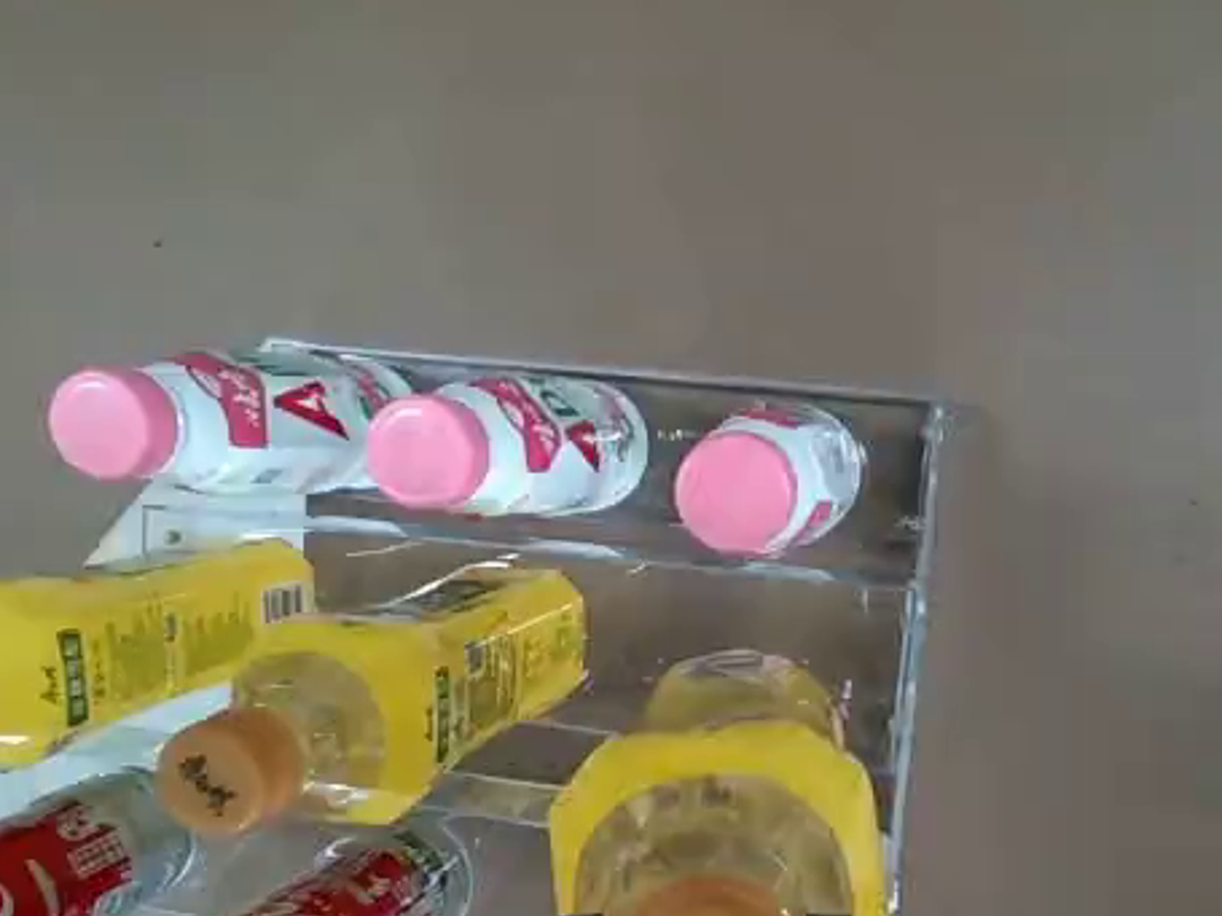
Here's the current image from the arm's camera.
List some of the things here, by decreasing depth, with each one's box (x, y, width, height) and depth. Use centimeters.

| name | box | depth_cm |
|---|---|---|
| pink cap bottle | [48, 368, 132, 110] | 36.7 |
| pink cap bottle | [674, 403, 191, 153] | 35.6 |

